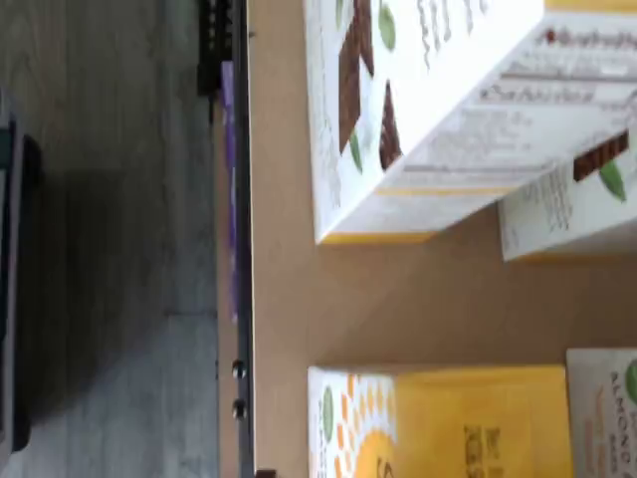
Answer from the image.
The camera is 270 mm above the shelf.
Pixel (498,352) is 0 mm above the shelf.
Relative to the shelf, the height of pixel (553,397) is 134 mm.
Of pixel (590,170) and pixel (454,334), pixel (454,334) is lower.
